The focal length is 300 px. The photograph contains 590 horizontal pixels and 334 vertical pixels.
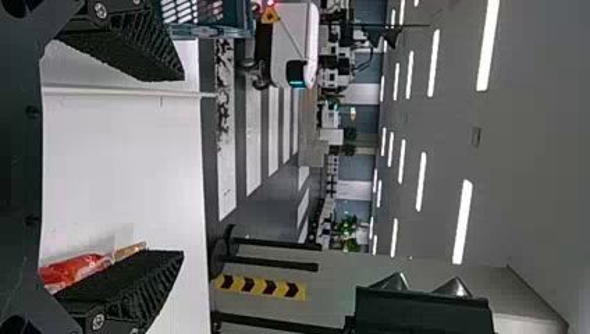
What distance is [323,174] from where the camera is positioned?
1310.3cm

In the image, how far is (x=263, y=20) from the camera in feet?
9.278

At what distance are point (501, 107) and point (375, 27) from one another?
354.5cm

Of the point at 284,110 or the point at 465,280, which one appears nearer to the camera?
the point at 465,280

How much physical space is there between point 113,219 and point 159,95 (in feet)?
0.684

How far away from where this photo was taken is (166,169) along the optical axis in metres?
0.551

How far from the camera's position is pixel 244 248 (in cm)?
322.0

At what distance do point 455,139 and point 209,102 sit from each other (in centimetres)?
376.8

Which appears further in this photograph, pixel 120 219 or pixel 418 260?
pixel 418 260

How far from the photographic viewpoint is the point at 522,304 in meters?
2.344

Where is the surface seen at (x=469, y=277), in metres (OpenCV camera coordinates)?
(1.584, 1.019, 2.717)

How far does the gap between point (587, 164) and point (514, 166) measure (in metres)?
0.882

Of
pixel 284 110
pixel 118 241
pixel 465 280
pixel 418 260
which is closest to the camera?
pixel 118 241

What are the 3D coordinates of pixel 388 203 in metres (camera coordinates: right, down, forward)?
(3.074, 1.257, 9.886)

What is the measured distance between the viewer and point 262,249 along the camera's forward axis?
3.227 m

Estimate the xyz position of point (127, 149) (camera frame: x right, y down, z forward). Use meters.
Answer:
(-0.251, -0.024, 0.449)

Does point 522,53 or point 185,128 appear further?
point 522,53

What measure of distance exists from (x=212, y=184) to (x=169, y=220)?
196.1 cm

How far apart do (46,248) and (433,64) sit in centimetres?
660.1

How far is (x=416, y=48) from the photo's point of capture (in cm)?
751.0

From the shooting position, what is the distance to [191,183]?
2.110 ft

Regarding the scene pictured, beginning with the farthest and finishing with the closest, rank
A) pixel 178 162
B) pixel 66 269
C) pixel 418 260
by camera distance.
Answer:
pixel 418 260
pixel 178 162
pixel 66 269

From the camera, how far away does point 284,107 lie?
508.3 centimetres
